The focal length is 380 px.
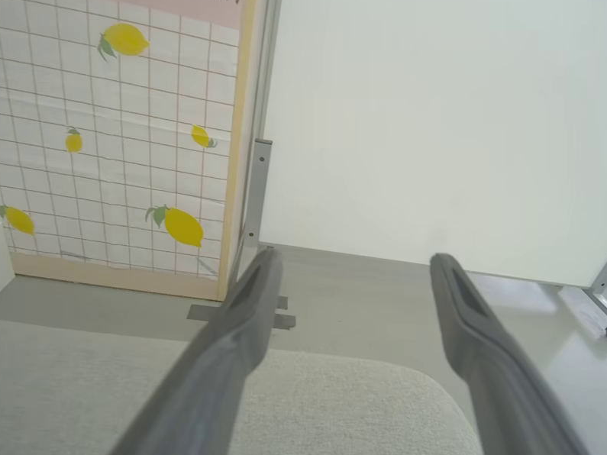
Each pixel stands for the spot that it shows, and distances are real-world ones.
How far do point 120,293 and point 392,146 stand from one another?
73.5 cm

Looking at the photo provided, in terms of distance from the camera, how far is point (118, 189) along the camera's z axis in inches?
31.09

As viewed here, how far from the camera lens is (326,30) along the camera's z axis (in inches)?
31.14

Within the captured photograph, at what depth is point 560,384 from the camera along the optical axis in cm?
85.2

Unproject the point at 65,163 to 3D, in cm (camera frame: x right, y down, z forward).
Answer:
(-45.5, -12.3, 76.5)

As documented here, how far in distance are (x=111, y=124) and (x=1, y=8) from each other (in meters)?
0.232

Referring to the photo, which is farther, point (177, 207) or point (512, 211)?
point (512, 211)

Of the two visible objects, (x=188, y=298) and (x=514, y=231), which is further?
(x=514, y=231)

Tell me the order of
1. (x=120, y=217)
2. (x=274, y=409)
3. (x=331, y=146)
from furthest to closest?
1. (x=331, y=146)
2. (x=120, y=217)
3. (x=274, y=409)

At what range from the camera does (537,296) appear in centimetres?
115.4

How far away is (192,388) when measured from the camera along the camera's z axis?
67 millimetres

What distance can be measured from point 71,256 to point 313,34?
0.714 m

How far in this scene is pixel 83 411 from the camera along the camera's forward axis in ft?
1.015

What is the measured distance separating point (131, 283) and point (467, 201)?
865 mm

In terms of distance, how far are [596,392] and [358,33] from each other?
102.0 cm

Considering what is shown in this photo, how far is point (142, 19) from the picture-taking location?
0.635m

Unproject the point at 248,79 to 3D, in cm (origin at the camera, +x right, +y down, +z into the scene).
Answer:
(-9.7, -26.8, 69.3)

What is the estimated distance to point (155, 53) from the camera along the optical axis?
66.0cm

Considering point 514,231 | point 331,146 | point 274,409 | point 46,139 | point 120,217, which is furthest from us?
point 514,231

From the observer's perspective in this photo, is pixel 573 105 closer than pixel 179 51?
No

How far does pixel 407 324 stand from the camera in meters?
0.974

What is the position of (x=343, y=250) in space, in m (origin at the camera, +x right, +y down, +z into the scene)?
(0.118, 0.064, 1.070)

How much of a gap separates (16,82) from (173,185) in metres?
0.309
